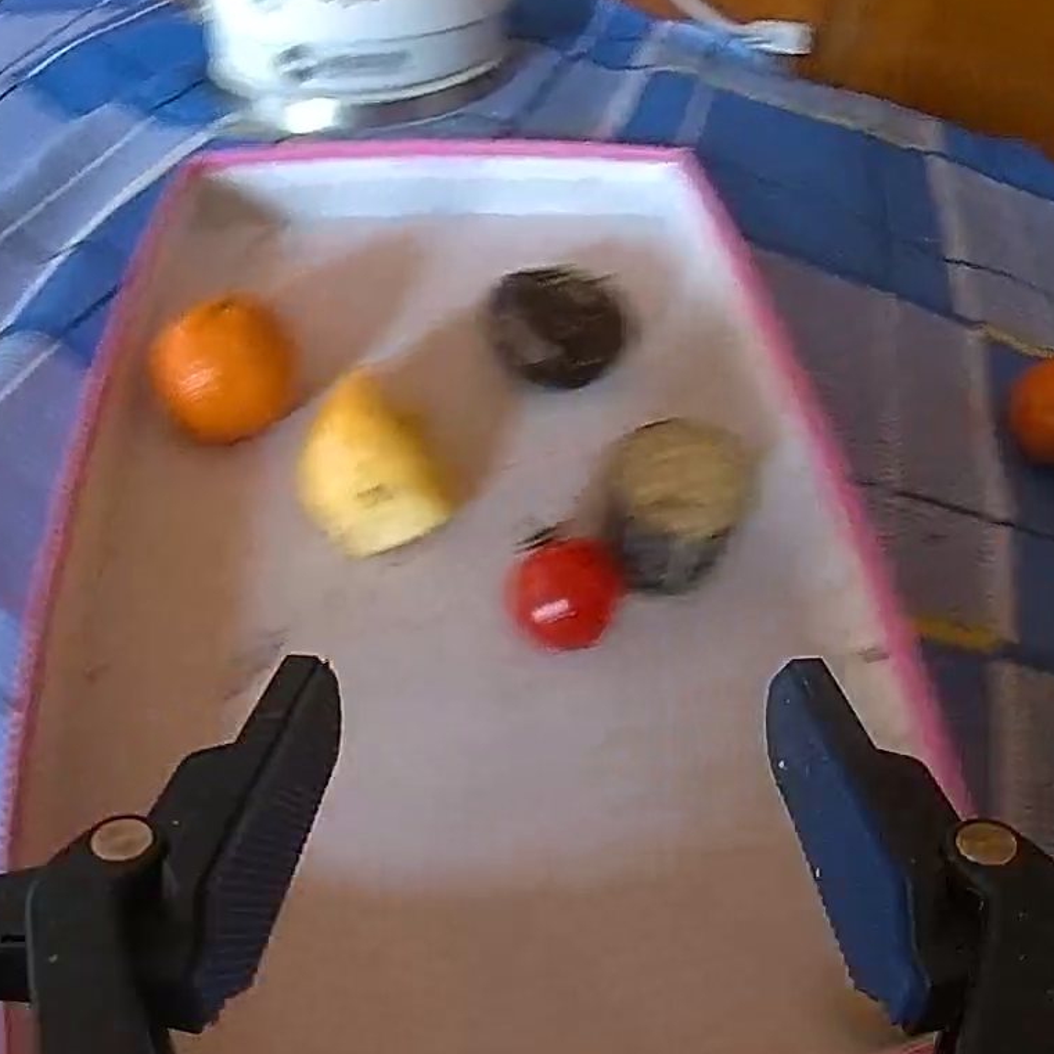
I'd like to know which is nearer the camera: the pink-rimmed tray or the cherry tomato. the pink-rimmed tray
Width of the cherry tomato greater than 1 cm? yes
